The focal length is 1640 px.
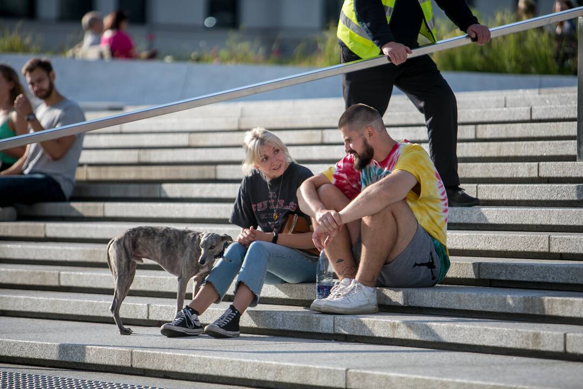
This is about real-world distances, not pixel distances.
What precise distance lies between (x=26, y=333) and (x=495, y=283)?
2841 millimetres

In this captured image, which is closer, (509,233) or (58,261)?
(509,233)

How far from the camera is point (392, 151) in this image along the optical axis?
907 centimetres

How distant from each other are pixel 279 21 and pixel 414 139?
32593mm

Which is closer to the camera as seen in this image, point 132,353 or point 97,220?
point 132,353

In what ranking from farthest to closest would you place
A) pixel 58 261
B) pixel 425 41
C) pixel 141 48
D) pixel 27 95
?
pixel 141 48 > pixel 27 95 > pixel 58 261 > pixel 425 41

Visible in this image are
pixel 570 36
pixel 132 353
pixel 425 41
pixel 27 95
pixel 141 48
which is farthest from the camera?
pixel 141 48

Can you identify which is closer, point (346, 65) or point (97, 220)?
point (346, 65)

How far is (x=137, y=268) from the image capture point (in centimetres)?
1180

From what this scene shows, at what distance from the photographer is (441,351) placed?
26.3 ft

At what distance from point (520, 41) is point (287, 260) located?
11818 mm

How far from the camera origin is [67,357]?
9023mm

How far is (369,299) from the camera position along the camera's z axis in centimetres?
872

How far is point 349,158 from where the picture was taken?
9367 millimetres

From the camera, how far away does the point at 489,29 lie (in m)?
9.84

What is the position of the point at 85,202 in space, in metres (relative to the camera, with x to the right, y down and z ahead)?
(-1.80, 0.07, 14.27)

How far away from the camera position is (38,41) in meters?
26.4

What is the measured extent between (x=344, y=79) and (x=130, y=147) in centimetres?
634

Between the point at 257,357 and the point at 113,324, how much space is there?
8.04 feet

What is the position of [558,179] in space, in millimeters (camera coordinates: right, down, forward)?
(1780, -99, 10906)

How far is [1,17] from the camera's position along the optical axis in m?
41.3

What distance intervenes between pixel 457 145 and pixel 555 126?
0.90 meters

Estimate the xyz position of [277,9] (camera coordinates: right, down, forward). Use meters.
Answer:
(-0.40, -5.18, 46.03)
